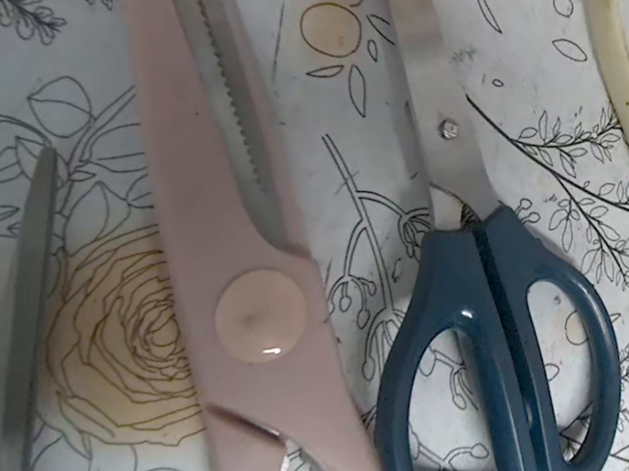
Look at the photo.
[request] Please tell me the depth of the surface at x=138, y=320 as seen from the camera. (Unit: inches)
[reply] Approx. 5.6 inches
[request] Please tell me the depth of the pink scissors at x=258, y=318 as seen from the camera. (Unit: inches)
[reply] Approx. 5.4 inches
[request] Please tell me the depth of the surface at x=528, y=33 as seen from the camera. (Unit: inches)
[reply] Approx. 6.2 inches
[request] Please tell me the depth of the surface at x=17, y=437 as seen from the camera. (Unit: inches)
[reply] Approx. 5.3 inches
